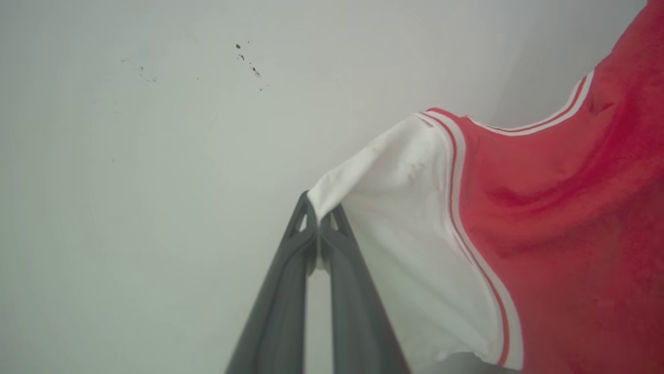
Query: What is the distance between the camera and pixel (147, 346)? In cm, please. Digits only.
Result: 31.9
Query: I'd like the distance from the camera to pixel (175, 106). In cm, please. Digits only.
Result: 31.0
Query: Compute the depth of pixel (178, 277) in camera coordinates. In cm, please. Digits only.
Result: 33.5
